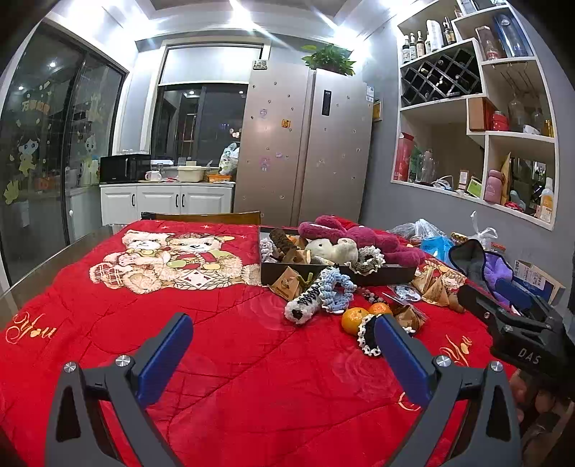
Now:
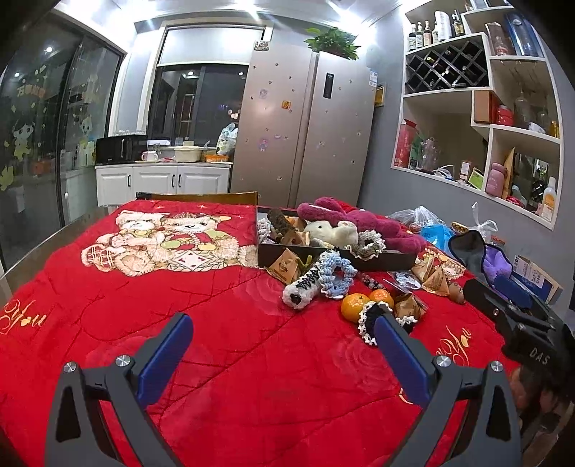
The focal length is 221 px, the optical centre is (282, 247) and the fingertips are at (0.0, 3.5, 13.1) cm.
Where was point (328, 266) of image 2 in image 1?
[328, 282]
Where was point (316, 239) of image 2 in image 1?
[316, 257]
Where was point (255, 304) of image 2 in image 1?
[259, 320]
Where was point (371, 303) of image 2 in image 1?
[370, 316]
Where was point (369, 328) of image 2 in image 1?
[368, 339]
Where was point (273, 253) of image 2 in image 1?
[275, 271]
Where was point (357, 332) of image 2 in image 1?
[357, 344]
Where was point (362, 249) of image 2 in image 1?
[361, 265]
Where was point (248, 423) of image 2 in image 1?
[252, 430]
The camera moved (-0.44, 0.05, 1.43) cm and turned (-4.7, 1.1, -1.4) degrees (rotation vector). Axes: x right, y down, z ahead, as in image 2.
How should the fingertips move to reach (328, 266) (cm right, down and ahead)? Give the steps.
In image 1: (328, 282)
Lens distortion: small
Without the rotation = (328, 282) rotated by (4.7, -1.1, 1.4) degrees = (323, 265)
Parallax in x = 323 - 328 = -5 px, too small to triangulate
Depth by eye ≈ 28.9 cm
Right of the camera = (x - centre x) × depth / focal length = (328 - 282) × 28.9 / 221 = 6.0 cm
Down from the camera = (y - centre y) × depth / focal length = (266 - 247) × 28.9 / 221 = 2.5 cm
Offset = (right, down, depth) - fingertips = (6.0, 2.5, 28.9) - (0.0, 3.5, 13.1) = (6.0, -1.0, 15.8) cm
Between the fingers? no
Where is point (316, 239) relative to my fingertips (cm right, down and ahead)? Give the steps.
In image 1: (316, 257)
Lens distortion: small
Without the rotation = (316, 257) rotated by (4.7, -1.1, 1.4) degrees = (312, 240)
Parallax in x = 312 - 316 = -4 px, too small to triangulate
Depth by eye ≈ 38.9 cm
Right of the camera = (x - centre x) × depth / focal length = (316 - 282) × 38.9 / 221 = 6.0 cm
Down from the camera = (y - centre y) × depth / focal length = (239 - 247) × 38.9 / 221 = -1.4 cm
Offset = (right, down, depth) - fingertips = (6.0, -1.4, 38.9) - (0.0, 3.5, 13.1) = (6.0, -4.9, 25.8) cm
Between the fingers? no
